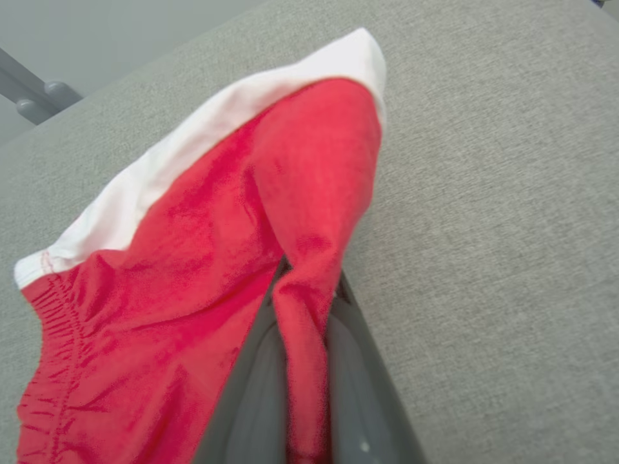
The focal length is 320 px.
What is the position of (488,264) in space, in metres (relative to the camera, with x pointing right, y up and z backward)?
(0.078, -0.014, -0.142)

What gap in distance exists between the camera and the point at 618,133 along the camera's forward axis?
15.4cm

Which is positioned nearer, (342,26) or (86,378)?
(86,378)

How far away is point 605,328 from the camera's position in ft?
0.41

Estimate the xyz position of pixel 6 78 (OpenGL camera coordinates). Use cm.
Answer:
(-50.8, 25.8, -49.1)

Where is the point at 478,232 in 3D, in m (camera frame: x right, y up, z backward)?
(0.077, -0.001, -0.148)

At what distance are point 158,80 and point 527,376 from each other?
0.958 feet

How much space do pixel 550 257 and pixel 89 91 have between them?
713 mm

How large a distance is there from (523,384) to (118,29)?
0.66 metres

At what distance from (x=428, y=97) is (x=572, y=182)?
82mm

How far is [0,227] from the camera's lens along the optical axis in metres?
0.22

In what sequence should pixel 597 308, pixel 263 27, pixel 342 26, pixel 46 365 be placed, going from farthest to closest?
pixel 263 27, pixel 342 26, pixel 46 365, pixel 597 308

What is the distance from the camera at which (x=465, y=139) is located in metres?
0.17

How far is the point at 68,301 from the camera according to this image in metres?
0.15

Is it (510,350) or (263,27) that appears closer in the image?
(510,350)

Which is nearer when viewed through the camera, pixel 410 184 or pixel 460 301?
pixel 460 301

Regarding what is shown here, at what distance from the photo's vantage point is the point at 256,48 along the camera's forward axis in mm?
227

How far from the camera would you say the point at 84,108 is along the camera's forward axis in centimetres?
25.4

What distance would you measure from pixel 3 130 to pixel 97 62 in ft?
0.79

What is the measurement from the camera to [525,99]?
16.9 cm

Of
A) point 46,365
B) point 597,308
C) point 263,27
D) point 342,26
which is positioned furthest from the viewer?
point 263,27

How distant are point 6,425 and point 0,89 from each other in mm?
608

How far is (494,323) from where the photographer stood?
13.4 cm
